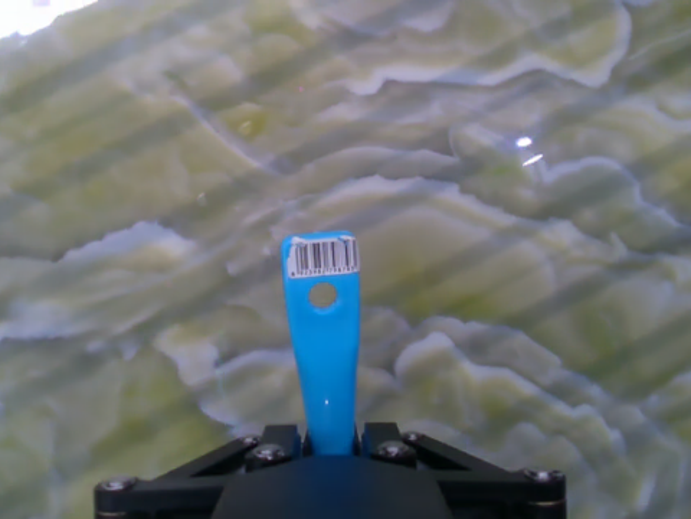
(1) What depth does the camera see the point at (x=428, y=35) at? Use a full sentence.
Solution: Measured from the camera, the point at (x=428, y=35) is 0.310m away.
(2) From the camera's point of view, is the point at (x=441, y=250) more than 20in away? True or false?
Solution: False.
